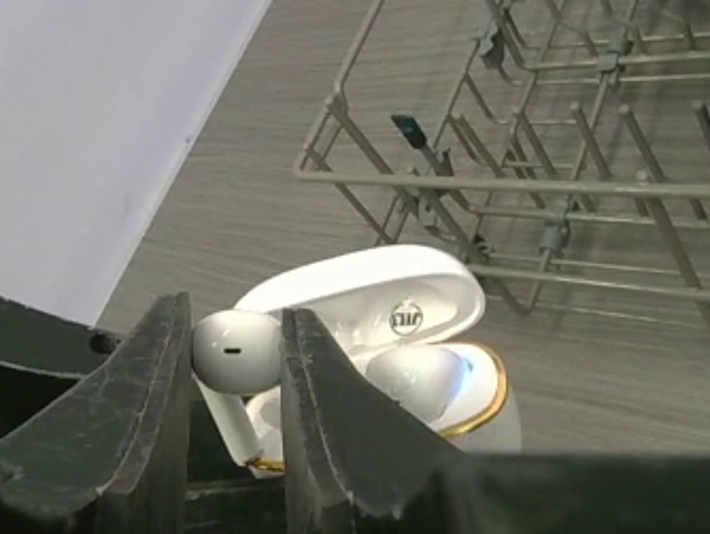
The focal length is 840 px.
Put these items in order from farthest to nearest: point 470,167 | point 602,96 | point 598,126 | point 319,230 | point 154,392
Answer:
point 319,230, point 470,167, point 598,126, point 602,96, point 154,392

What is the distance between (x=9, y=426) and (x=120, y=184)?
0.576 m

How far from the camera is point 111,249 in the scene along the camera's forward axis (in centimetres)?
73.0

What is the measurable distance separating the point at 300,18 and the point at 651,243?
0.391m

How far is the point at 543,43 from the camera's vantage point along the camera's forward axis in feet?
1.674

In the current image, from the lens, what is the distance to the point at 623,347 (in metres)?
0.425

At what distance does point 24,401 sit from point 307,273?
73 mm

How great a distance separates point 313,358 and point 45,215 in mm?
617

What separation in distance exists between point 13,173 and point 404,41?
1.078ft

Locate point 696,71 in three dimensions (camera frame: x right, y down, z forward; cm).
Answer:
(18.7, -10.9, 48.1)

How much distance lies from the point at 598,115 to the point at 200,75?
0.420 m

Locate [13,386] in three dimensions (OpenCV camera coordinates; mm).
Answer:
(-76, 26, 177)

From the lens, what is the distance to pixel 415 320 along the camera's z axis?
0.550ft

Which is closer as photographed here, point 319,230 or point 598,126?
point 598,126

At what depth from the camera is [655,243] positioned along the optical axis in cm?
44.3

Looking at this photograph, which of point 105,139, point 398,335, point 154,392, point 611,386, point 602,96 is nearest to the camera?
point 154,392

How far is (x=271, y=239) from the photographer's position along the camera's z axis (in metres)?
0.591

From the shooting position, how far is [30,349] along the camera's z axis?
0.180m

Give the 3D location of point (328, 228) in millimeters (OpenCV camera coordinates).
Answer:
(-19, -26, 568)

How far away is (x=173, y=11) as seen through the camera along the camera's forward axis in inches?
29.67

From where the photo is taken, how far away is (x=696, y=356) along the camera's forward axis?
1.332 ft

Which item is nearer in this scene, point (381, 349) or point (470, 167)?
point (381, 349)

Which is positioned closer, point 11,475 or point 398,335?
point 11,475
